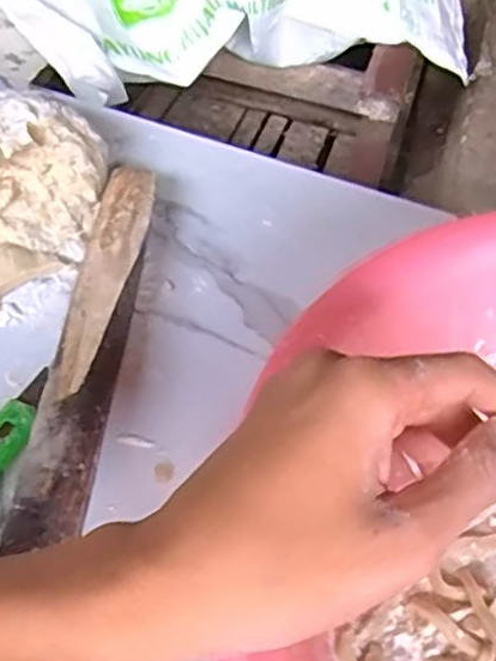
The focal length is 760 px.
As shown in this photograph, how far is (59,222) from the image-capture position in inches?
19.31

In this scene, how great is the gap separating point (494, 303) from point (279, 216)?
176 mm

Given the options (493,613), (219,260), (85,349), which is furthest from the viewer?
(219,260)

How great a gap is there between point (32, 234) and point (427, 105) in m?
1.024

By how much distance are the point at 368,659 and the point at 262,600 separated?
0.528ft

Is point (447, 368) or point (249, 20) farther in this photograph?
point (249, 20)

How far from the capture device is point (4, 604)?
21.5 cm

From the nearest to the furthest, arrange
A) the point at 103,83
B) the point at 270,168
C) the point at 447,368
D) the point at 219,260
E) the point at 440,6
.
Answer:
the point at 447,368 < the point at 219,260 < the point at 270,168 < the point at 103,83 < the point at 440,6

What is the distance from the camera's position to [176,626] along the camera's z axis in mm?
211

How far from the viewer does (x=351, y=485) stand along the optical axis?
219 mm

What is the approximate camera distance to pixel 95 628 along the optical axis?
0.209 metres

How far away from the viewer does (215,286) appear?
48.1cm

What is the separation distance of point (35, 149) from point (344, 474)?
0.351 m

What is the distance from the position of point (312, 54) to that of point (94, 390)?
0.786m

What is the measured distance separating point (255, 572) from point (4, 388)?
0.250 m

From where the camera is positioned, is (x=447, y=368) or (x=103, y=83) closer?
(x=447, y=368)

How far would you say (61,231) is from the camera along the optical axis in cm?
48.9

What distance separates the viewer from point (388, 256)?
366mm

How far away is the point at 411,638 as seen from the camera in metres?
0.360

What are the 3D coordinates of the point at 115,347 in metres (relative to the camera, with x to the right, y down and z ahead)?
(-0.072, 0.009, 0.407)

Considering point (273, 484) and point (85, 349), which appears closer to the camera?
point (273, 484)

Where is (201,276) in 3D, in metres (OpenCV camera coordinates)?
(-0.030, -0.035, 0.484)

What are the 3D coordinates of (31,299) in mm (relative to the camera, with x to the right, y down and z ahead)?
(-132, -19, 458)
